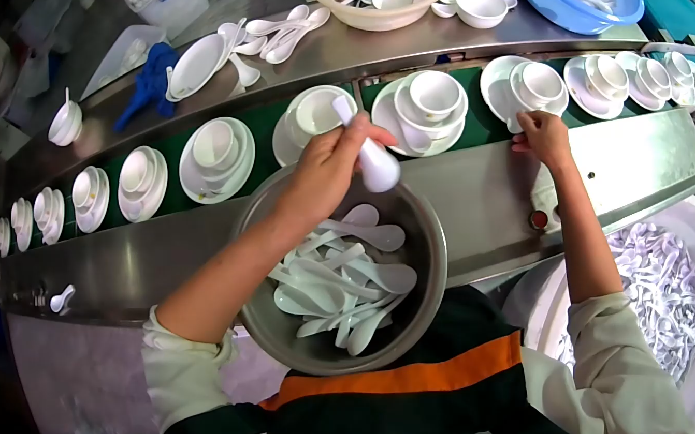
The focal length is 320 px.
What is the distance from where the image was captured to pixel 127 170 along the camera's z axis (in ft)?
1.666

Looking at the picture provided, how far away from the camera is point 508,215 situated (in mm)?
428

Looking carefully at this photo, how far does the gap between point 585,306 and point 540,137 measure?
237 mm

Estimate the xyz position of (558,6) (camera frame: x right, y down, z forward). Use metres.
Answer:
(0.403, -0.412, 0.421)

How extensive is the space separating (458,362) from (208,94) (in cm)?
59.0

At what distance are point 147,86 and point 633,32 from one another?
44.98 inches

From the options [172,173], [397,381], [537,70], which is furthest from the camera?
[172,173]

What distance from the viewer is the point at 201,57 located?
0.528 meters

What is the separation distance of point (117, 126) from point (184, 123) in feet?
0.744

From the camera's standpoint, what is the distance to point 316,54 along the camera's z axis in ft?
1.814

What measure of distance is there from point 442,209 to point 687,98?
753mm

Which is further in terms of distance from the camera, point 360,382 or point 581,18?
point 581,18

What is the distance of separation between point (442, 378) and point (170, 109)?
64.5cm

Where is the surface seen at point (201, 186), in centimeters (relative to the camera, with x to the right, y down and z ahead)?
(-25.5, -4.6, 51.0)

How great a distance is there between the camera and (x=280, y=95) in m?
0.561

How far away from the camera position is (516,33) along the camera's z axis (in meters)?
0.491

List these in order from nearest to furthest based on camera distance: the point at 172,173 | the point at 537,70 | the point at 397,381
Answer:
the point at 397,381
the point at 537,70
the point at 172,173

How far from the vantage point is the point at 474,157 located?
0.458 m

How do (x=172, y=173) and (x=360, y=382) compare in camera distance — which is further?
(x=172, y=173)

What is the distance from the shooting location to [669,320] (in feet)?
1.872

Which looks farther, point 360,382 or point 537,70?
point 537,70

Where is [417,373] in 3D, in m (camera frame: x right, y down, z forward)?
(0.058, 0.146, 0.263)

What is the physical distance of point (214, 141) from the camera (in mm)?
515
